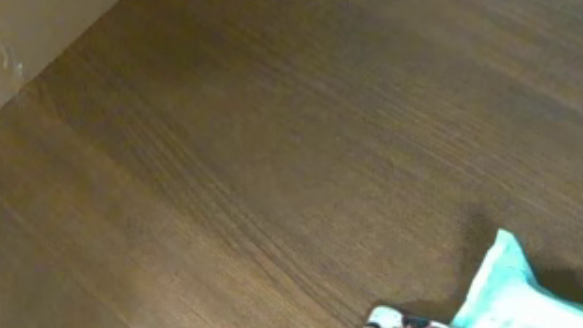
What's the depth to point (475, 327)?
42.4 centimetres
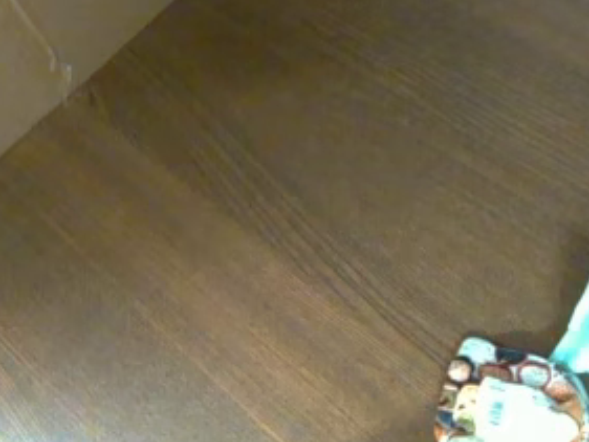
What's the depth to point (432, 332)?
46.5 centimetres
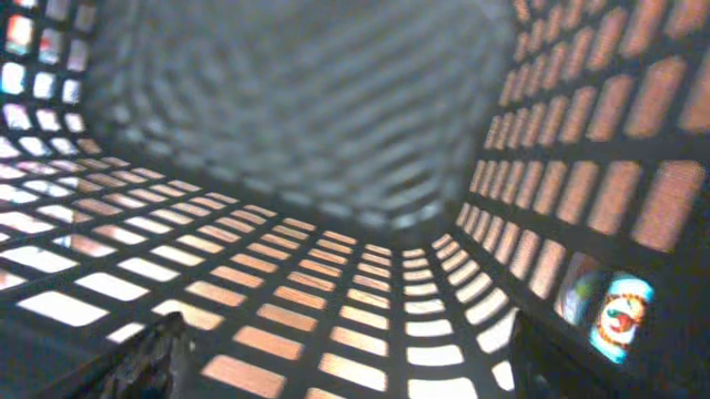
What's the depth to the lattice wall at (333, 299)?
19.6 centimetres
